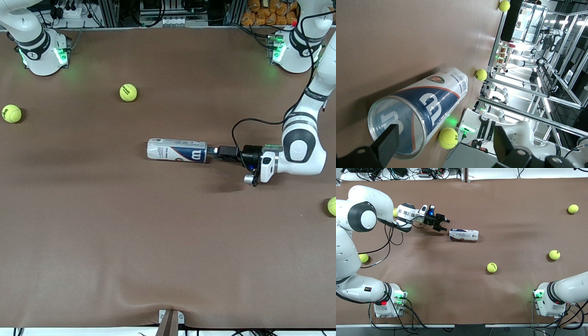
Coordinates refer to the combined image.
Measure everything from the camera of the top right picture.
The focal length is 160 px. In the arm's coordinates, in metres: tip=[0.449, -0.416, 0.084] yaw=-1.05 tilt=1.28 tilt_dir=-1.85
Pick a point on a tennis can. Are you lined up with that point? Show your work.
Tennis can: at (420, 113)
Spot straight below the gripper: (377, 106)
Error right in the image ≈ 0.011 m
Error up in the image ≈ -0.001 m
Image right, in the arm's axes = (cos(yaw), sin(yaw)) = (cos(-1.05), sin(-1.05)) = (0.498, -0.867)
Image up, in the arm's axes = (-sin(yaw), cos(yaw)) = (0.867, 0.498)
Move = error right × image right + error up × image up = 0.011 × (0.498, -0.867) + (-0.001) × (0.867, 0.498) = (0.005, -0.010) m
Goal = tip + move = (0.449, -0.416) + (0.005, -0.010) = (0.454, -0.426) m
Distance to move = √(0.005² + (-0.010)²) = 0.011 m
Lined up (within 0.02 m)? 0.011 < 0.02, so yes
